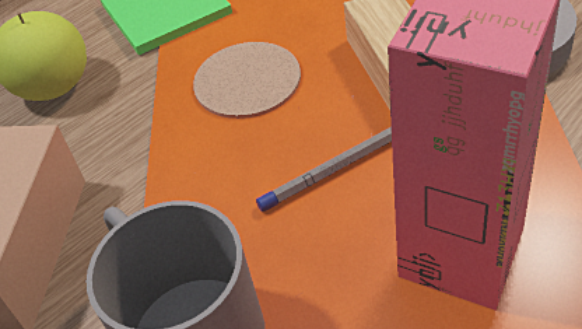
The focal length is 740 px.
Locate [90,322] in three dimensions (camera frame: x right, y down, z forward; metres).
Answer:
(-0.127, 0.100, 0.483)

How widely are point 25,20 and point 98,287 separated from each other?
0.918ft

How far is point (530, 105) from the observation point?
0.343 metres

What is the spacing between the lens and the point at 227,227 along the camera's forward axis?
41.4 centimetres

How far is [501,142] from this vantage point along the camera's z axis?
1.114ft

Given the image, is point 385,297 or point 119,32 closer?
point 385,297

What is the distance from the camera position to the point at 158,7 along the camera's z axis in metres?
0.679

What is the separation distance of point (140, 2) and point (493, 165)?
0.439m

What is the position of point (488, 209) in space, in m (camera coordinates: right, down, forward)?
(0.102, 0.023, 0.380)

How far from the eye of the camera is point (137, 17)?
0.673 m

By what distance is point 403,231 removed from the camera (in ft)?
1.415

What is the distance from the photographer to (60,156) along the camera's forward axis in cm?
52.3

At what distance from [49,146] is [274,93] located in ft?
0.587

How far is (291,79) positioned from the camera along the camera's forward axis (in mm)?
600

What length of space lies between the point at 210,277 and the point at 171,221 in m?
0.062
